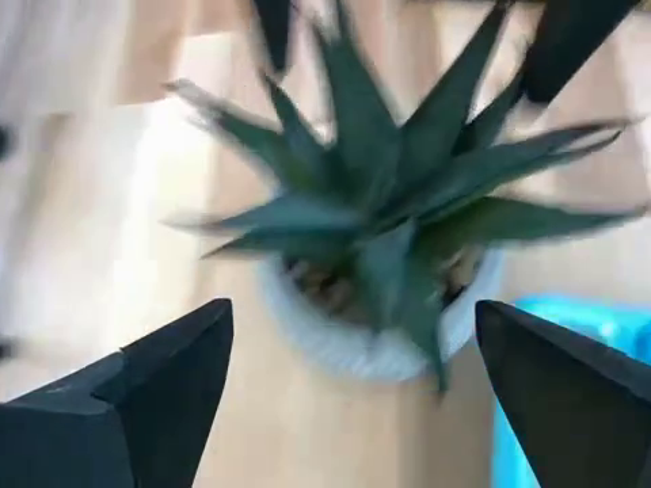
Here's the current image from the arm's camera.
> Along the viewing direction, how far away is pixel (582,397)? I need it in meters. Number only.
0.069
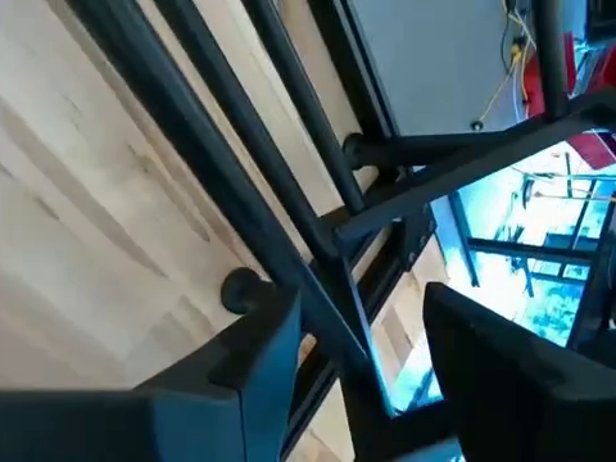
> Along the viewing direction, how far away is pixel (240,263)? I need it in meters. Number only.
0.208
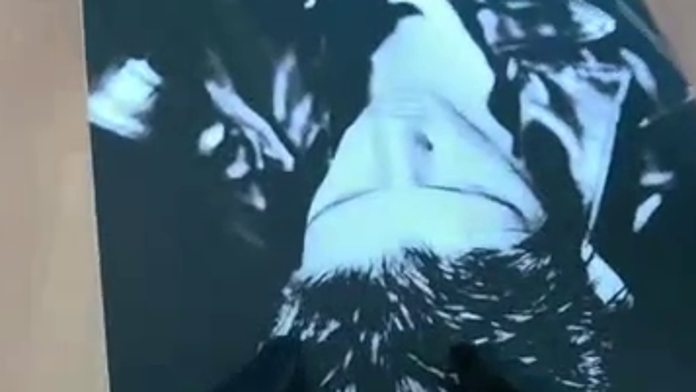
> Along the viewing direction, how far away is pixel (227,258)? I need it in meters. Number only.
0.111
